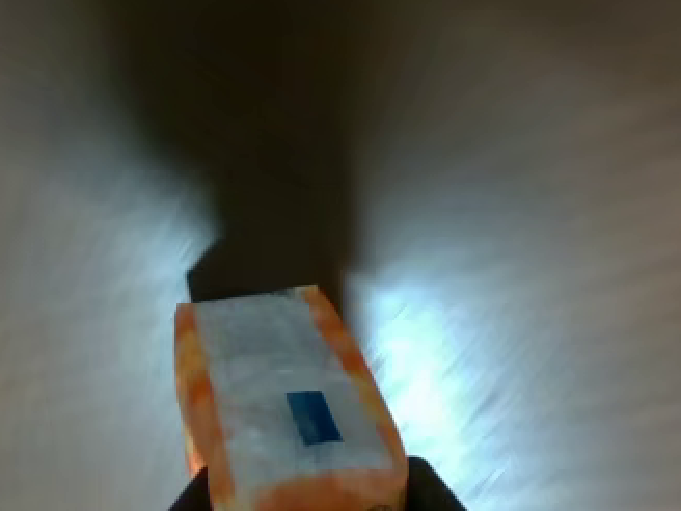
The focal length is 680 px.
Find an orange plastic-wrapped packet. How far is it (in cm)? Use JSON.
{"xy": [293, 441], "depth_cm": 7.9}
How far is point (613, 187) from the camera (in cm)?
11.1
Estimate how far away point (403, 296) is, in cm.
12.1
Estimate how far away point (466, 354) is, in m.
0.13
